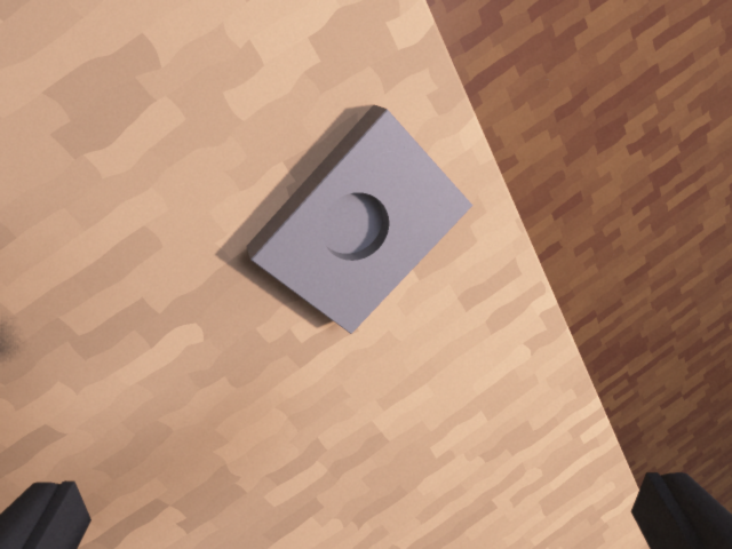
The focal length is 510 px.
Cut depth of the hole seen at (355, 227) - 0.3 inches
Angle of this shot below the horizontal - 60°
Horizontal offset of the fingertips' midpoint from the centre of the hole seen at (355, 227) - 1.6 inches
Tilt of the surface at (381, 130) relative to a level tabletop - 0°
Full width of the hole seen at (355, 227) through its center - 1.2 inches
